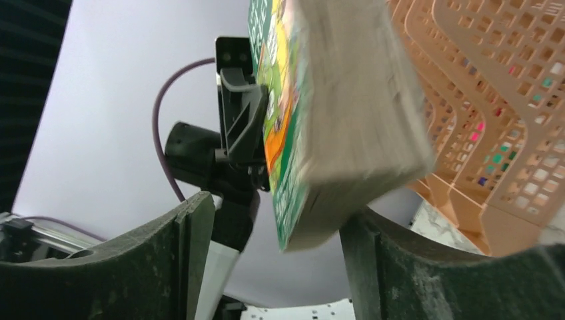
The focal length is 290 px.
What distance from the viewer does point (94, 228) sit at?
0.734 metres

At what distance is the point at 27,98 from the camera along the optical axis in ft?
8.197

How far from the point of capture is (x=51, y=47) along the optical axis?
247.0 cm

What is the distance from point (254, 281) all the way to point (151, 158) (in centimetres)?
41.3

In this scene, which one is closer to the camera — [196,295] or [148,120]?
[196,295]

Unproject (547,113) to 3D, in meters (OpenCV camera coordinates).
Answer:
(0.314, -0.058, 0.341)

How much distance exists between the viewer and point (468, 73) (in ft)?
1.328

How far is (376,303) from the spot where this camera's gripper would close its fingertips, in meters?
0.076

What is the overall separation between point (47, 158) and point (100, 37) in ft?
1.060

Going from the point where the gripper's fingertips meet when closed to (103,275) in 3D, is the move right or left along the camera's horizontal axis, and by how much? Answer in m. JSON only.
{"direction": "left", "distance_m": 0.032}

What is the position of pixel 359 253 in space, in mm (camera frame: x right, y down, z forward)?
(27, 33, 103)

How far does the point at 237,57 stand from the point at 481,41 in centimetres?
27.3

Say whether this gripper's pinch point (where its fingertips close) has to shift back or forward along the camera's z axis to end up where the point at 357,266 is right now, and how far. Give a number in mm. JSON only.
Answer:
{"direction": "back", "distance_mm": 42}

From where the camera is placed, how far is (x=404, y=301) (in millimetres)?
66

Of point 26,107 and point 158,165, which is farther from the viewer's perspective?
point 26,107

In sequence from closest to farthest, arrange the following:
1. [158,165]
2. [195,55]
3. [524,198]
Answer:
[524,198], [195,55], [158,165]

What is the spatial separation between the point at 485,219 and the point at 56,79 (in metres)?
0.891

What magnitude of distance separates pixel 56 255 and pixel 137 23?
59.2 centimetres

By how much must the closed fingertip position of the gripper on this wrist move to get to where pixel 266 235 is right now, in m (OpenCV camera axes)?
(-0.039, 0.170, 0.595)

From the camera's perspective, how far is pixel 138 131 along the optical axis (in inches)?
27.04

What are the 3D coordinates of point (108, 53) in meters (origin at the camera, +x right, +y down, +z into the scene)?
(-0.402, -0.247, 0.654)

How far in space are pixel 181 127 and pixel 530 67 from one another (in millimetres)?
410

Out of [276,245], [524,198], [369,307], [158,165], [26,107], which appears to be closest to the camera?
[369,307]

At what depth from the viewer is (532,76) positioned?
1.081ft

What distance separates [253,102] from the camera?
0.211 m

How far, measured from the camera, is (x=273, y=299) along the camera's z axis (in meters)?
0.780
